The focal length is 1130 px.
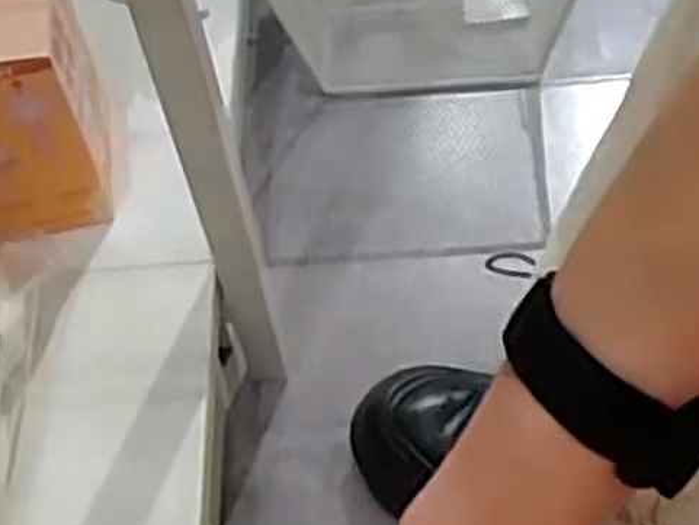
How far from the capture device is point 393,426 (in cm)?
66.8

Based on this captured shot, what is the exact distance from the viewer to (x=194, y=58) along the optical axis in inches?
21.17

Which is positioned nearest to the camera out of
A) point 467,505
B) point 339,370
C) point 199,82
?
point 467,505

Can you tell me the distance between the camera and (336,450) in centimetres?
72.0

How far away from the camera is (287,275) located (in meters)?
0.819

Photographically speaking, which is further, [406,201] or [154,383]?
[406,201]

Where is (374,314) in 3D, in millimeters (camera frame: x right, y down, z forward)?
(17, 36, 779)

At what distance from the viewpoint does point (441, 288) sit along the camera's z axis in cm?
78.9

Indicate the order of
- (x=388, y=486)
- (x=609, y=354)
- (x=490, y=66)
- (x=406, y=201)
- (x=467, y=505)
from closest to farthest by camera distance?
(x=609, y=354) → (x=467, y=505) → (x=388, y=486) → (x=406, y=201) → (x=490, y=66)

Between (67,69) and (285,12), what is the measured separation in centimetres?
26.1

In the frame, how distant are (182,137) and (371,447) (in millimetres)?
240

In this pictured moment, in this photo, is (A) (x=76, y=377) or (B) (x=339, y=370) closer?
(A) (x=76, y=377)

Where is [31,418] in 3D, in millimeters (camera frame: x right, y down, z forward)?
(-172, 84, 612)

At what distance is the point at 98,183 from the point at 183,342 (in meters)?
0.117

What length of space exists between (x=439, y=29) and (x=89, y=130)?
0.402 m

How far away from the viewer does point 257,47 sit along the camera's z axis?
38.62 inches

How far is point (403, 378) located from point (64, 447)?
20.4cm

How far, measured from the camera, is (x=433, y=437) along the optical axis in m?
0.656

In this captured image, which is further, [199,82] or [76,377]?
[76,377]

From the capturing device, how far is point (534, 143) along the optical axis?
2.852 feet

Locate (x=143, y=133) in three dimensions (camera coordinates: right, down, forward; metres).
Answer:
(-0.139, -0.087, 0.759)

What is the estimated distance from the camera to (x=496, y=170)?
0.854m

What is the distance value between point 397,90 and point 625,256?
63.0cm
